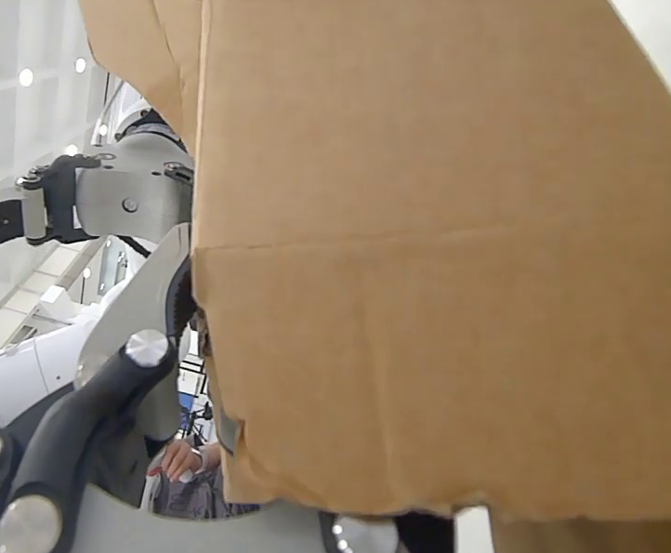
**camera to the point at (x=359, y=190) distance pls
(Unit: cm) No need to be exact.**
7 centimeters

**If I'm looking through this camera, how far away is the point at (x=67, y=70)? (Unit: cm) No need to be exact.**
532 centimeters

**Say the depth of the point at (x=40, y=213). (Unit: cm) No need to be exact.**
19 centimeters

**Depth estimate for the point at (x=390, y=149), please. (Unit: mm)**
72 millimeters

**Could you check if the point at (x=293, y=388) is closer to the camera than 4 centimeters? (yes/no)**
no

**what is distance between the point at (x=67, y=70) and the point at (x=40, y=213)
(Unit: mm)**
6931 millimeters

